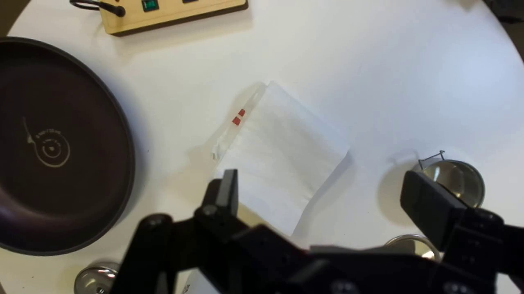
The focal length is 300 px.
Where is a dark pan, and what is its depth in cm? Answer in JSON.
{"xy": [61, 196], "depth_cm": 48.7}
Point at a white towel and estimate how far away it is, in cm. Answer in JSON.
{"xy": [286, 151], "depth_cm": 43.1}
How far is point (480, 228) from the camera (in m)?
0.108
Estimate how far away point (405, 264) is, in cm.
9.2
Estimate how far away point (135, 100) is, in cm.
45.6
